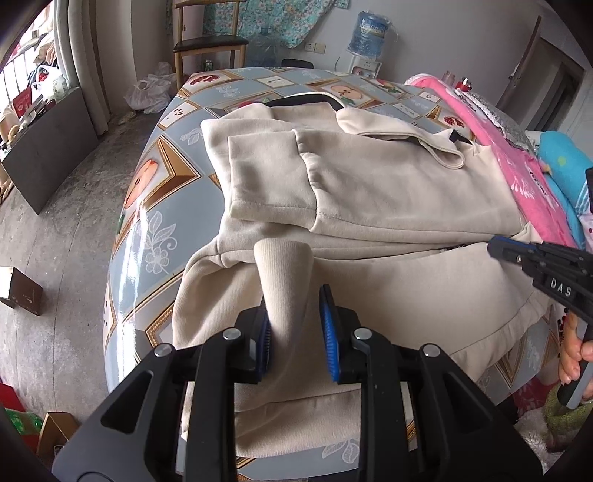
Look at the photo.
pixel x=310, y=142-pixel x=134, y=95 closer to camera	pixel x=310, y=142
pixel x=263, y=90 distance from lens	13.4 inches
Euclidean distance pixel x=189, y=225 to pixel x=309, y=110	8.9 inches
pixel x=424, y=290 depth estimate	5.6 inches
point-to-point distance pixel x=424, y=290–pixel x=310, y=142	7.0 inches
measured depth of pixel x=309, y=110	11.2 inches
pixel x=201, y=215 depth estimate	7.2 inches
